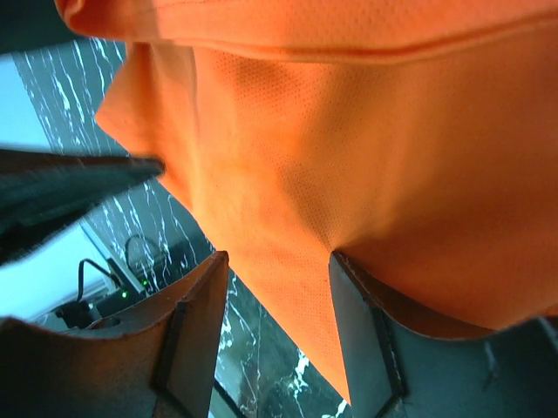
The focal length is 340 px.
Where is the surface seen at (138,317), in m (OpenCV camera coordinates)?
(-0.033, 0.024, 0.078)

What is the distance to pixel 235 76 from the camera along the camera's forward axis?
0.403 ft

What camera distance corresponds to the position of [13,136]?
24.30 inches

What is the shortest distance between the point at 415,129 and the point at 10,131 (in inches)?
29.55

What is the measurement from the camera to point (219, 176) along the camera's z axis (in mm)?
166

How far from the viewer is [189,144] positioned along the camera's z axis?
17.9 centimetres

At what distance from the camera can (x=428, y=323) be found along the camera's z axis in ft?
0.24

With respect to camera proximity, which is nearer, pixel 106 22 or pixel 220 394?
pixel 106 22

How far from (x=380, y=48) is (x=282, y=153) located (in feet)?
0.18

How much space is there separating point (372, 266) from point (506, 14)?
3.30 inches

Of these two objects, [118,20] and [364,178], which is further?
[118,20]

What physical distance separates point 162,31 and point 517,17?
120 millimetres

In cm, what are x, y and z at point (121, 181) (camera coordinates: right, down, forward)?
(-6.6, -1.3, 14.0)

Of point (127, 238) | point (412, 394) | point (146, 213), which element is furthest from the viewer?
point (127, 238)

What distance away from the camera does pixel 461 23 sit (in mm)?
72

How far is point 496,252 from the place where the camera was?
0.09 metres

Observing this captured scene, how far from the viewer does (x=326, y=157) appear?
0.12 metres

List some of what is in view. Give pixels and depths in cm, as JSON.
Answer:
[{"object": "cloth", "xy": [366, 148], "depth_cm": 10.5}]
